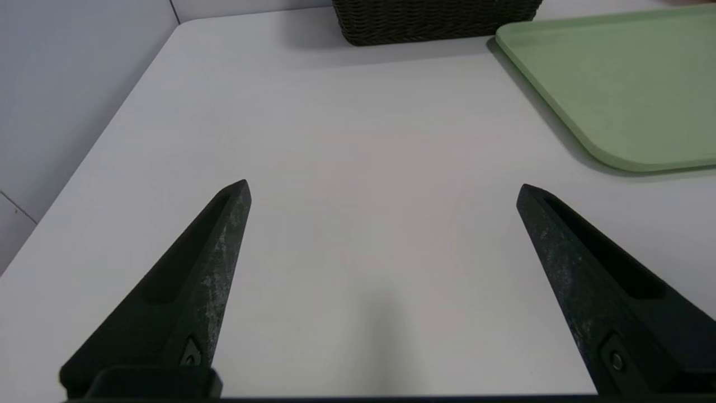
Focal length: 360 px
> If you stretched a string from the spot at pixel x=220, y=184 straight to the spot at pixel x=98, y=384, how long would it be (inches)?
Estimated: 9.7 in.
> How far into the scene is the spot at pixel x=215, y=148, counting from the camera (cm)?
Roughly 32.2 cm from the viewpoint.
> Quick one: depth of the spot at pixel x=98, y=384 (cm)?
Somewhere near 5.6 cm.
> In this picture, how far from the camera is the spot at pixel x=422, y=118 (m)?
It's 0.332 m away.
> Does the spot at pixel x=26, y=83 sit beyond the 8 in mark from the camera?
Yes.
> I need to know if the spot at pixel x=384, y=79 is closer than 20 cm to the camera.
No.
